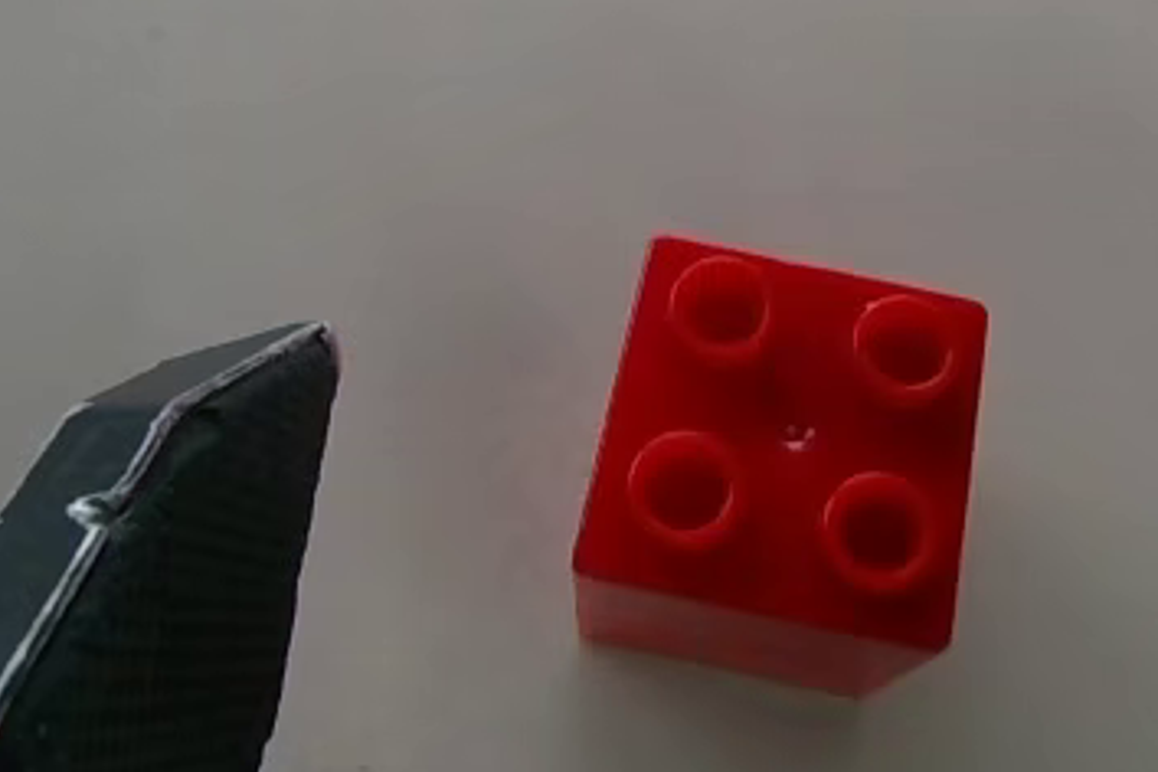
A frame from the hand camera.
Input: How much jaw opening does the red cube require? [centimetres]
Output: 3.1cm
